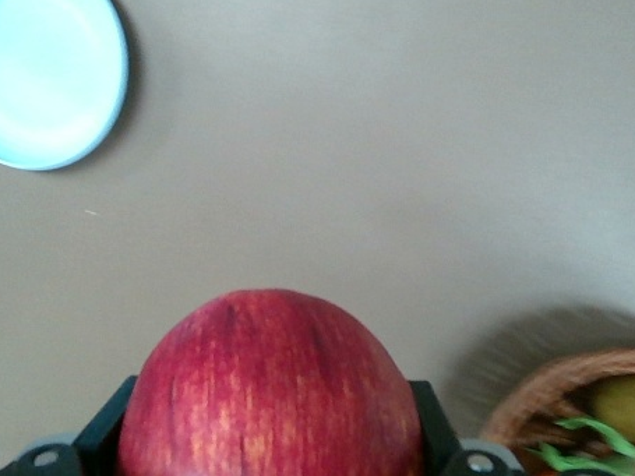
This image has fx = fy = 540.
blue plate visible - 1
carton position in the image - not in the image
